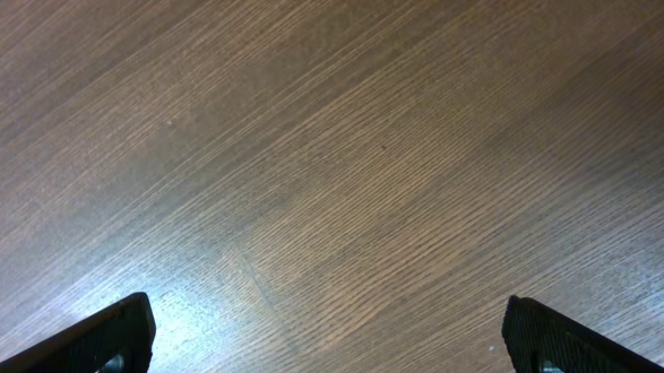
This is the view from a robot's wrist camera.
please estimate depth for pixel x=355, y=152 25.9 centimeters.
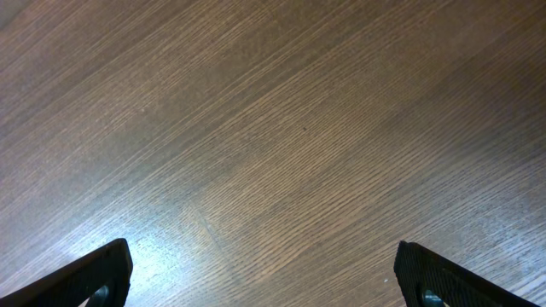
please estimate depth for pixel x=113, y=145 28.4 centimeters.
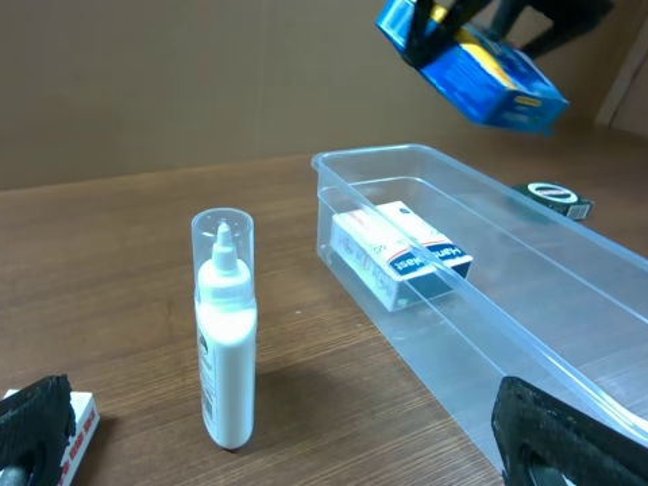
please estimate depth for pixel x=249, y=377 22.5 centimeters.
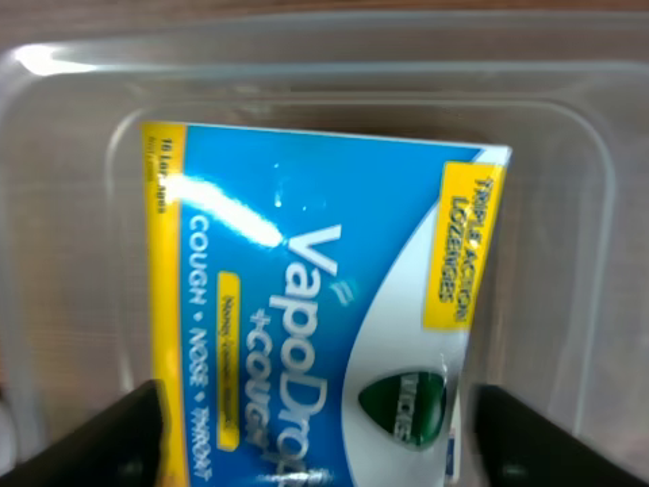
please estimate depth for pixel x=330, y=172 9.4 centimeters.
